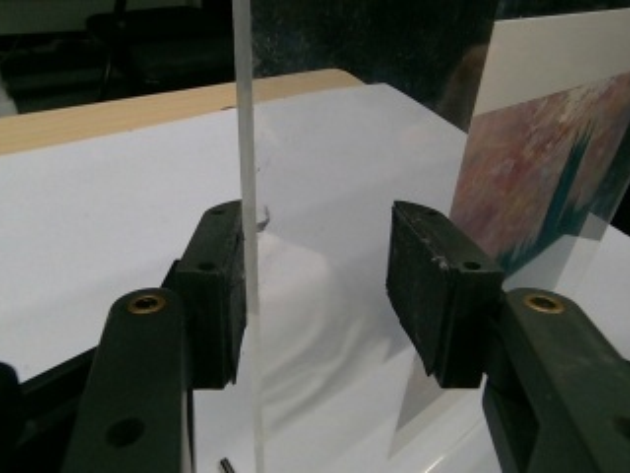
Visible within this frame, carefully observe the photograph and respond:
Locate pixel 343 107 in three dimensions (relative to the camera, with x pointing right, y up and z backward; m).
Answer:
(0.006, 0.028, -0.093)

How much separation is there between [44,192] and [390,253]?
356mm

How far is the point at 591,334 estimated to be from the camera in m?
0.068

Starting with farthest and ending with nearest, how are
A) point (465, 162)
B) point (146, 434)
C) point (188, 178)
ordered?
point (188, 178) → point (465, 162) → point (146, 434)

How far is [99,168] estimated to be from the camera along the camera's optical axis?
0.389 metres

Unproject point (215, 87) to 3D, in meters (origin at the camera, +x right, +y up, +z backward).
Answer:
(-0.139, 0.207, -0.587)

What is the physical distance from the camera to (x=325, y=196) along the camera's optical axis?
0.328ft

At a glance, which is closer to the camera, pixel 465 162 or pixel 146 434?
pixel 146 434

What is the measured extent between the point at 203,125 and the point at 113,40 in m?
0.795

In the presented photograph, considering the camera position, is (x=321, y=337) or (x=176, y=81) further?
(x=176, y=81)

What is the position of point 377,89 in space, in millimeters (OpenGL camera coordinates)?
(14, 33, -96)

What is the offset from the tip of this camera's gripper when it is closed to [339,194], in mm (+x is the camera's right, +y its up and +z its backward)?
(7, 6, 5)

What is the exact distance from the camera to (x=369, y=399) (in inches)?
6.00

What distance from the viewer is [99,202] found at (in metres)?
0.360

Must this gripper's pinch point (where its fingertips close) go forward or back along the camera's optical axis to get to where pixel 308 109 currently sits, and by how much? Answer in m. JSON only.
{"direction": "back", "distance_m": 0.021}

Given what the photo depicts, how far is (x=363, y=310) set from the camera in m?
0.113

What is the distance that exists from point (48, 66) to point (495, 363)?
2.047 meters

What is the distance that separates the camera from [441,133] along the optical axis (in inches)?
4.58

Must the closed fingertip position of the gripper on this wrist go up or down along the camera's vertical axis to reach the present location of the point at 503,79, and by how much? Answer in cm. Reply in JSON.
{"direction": "up", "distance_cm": 4.0}

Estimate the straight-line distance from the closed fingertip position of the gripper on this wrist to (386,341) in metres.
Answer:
0.052

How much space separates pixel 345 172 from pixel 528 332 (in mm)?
52

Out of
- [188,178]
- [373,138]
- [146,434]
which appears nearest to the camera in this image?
[146,434]

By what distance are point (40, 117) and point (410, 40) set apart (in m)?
0.496

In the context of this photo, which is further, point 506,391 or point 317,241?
point 317,241

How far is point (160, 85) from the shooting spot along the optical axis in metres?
1.062

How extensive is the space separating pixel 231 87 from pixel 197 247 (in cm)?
56.1

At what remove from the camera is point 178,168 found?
0.414 metres
